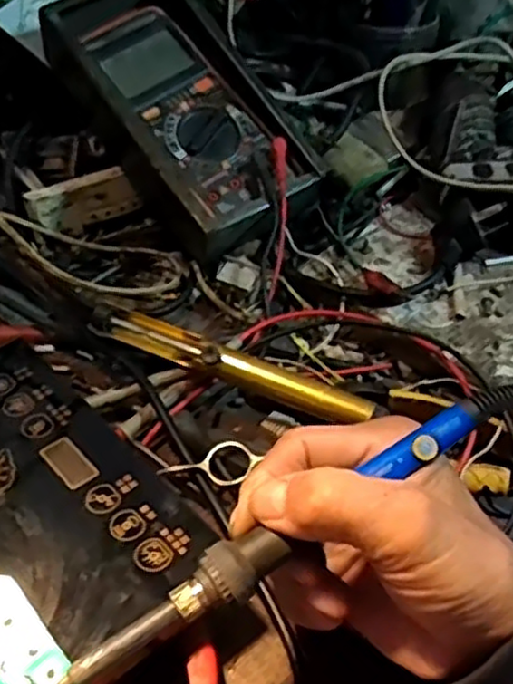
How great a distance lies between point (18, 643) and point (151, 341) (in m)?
0.202

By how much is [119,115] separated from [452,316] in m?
0.257

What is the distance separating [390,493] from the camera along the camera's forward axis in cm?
24.4

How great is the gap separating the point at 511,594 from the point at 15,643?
17.9cm

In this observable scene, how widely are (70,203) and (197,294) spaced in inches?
4.93

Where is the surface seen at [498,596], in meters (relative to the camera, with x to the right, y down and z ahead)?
(0.085, 0.089, 0.247)

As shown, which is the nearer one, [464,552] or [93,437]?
[464,552]

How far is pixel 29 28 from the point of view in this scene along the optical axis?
56.8 cm

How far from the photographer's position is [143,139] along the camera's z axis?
0.494 m

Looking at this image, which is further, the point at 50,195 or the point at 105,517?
the point at 50,195

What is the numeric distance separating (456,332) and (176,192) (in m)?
0.202

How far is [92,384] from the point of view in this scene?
0.458 meters

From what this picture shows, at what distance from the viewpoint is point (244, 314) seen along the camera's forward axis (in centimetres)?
49.5

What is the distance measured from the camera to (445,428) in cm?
27.3

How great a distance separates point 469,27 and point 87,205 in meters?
0.363

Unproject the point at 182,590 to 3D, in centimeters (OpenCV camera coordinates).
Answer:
(-2.6, 8.8, 25.3)

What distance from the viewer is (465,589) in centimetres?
24.2

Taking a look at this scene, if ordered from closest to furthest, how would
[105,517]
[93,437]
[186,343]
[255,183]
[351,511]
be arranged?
1. [351,511]
2. [105,517]
3. [93,437]
4. [186,343]
5. [255,183]

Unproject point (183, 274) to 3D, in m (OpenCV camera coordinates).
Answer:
(-0.052, -0.048, 0.517)

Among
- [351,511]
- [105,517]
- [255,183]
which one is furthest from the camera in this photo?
[255,183]

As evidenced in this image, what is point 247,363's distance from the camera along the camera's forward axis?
406 mm

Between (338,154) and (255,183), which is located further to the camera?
(338,154)

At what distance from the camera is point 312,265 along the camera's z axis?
50.1cm
